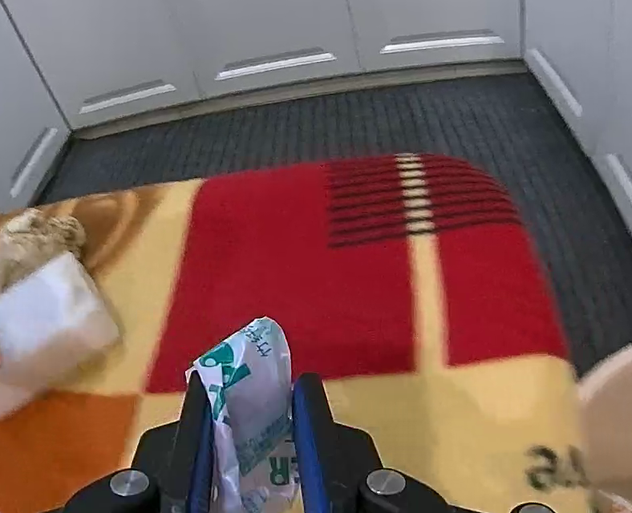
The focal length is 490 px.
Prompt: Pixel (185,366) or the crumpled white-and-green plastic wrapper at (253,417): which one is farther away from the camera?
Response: pixel (185,366)

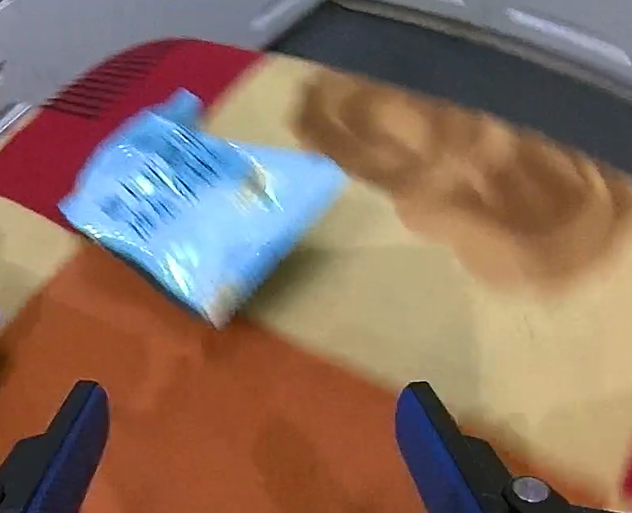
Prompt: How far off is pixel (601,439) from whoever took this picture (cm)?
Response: roughly 15.1 centimeters

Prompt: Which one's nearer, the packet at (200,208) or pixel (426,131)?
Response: the packet at (200,208)

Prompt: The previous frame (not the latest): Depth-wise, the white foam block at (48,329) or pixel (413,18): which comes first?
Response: the white foam block at (48,329)

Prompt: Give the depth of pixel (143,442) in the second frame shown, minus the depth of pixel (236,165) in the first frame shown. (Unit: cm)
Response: -104.5 centimeters

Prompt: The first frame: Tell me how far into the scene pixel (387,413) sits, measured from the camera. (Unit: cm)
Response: roughly 19.2 centimeters

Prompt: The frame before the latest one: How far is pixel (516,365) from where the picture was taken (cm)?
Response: roughly 19.5 centimeters

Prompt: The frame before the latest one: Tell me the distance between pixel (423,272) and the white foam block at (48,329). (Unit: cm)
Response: roughly 18.5 centimeters

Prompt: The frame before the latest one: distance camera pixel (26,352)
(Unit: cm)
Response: roughly 20.9 centimeters

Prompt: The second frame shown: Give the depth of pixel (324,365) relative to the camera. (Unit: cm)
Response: roughly 17.8 centimeters

